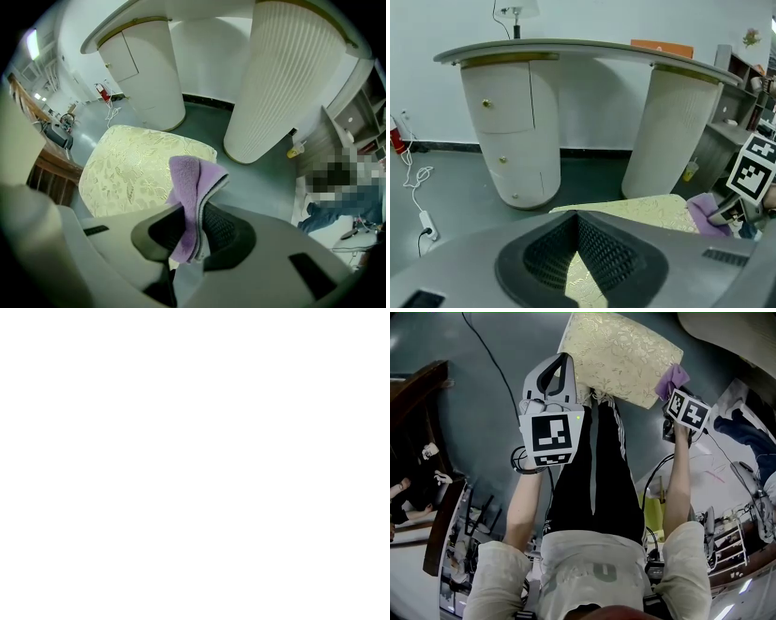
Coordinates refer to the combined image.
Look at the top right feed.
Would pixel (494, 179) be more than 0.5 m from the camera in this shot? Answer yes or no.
yes
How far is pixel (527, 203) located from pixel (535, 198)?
0.053 m
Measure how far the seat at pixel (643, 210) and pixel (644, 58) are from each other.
0.384 m
